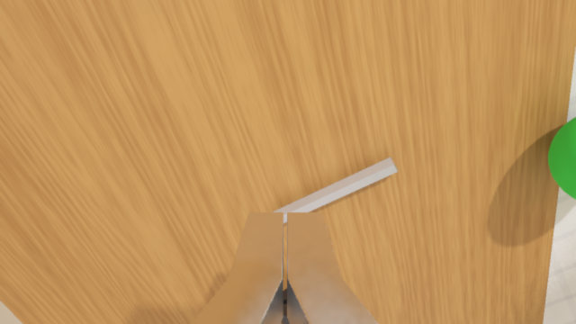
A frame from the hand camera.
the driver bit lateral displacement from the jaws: 2.6cm to the right
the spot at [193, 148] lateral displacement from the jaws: 4.3cm to the left
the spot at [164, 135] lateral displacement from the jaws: 5.6cm to the left
